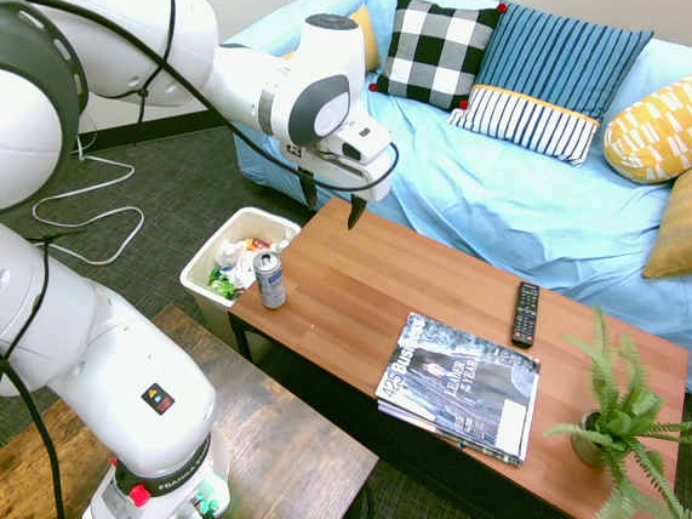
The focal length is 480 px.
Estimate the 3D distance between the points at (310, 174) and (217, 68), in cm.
42.5
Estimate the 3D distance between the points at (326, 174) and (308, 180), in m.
0.06
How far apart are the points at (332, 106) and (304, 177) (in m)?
0.25
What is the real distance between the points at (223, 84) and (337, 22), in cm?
15.9
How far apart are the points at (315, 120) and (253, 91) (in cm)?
8.5
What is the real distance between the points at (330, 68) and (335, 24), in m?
0.06
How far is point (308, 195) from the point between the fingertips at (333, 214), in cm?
5.5
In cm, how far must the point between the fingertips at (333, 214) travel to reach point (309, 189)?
6.2
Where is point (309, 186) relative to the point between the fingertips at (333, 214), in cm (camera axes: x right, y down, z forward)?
-4.2, -4.7, -2.4
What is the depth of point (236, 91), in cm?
58.9
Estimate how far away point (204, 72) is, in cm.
37.4
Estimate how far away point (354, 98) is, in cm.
65.0
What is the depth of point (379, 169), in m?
0.69
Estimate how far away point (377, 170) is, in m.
0.69
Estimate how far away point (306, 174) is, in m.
0.81
